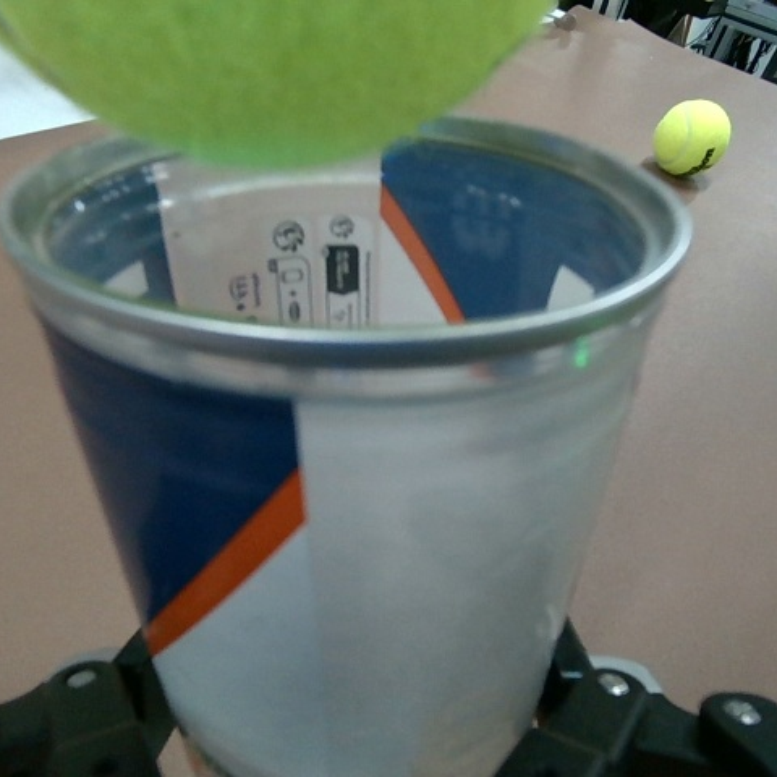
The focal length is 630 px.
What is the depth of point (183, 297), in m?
0.137
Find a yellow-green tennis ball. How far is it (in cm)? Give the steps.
Pixel: (695, 130)
Opposite edges: (654, 137), (730, 137)
Span in the image = 730 - 654 = 76 px
Actual span: about 6.7 cm
Distance from the camera = focal length * actual span / span in the image = 630 * 6.7 / 76 = 55.5 cm
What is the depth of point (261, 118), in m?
0.078
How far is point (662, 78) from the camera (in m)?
0.835
